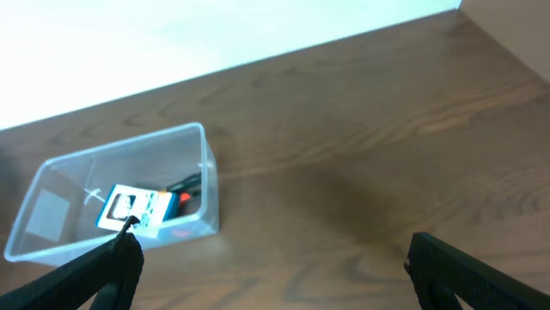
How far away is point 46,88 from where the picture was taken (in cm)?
68.0

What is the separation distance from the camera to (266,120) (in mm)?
604

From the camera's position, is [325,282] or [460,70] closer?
[325,282]

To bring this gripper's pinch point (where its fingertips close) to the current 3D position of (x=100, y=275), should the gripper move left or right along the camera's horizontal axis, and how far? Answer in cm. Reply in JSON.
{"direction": "left", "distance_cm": 4.7}

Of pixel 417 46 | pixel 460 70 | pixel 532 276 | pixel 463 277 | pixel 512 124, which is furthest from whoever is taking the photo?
pixel 417 46

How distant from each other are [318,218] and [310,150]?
0.138 m

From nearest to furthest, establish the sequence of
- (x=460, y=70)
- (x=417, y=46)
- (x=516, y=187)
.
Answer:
(x=516, y=187)
(x=460, y=70)
(x=417, y=46)

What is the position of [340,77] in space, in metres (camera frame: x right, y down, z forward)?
(0.157, -0.176, 0.641)

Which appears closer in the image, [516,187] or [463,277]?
[463,277]

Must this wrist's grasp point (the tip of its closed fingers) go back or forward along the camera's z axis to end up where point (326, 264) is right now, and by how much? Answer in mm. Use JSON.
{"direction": "forward", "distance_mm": 320}

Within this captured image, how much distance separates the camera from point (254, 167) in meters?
0.540

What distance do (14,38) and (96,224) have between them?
44.2 cm

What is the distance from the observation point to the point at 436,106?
54.4 centimetres

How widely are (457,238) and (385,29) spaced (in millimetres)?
541

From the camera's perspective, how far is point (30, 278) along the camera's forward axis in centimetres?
48.8

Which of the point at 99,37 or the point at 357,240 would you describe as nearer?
the point at 357,240

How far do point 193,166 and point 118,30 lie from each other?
0.344 meters

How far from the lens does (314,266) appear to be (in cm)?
41.7

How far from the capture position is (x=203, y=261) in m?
0.451

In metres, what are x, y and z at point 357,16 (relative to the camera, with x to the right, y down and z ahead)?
(0.209, -0.338, 0.685)

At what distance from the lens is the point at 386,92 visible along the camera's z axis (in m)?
0.589

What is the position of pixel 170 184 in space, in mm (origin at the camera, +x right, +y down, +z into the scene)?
(-201, 61, 551)

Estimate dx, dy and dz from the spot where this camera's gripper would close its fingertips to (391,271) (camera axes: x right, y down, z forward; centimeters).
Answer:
(16.9, 13.3, 29.9)

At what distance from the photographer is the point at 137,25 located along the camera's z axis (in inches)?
23.69

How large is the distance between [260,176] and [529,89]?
21.15 inches

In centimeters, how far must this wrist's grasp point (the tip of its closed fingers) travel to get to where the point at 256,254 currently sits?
37.0

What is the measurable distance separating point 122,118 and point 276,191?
45.9cm
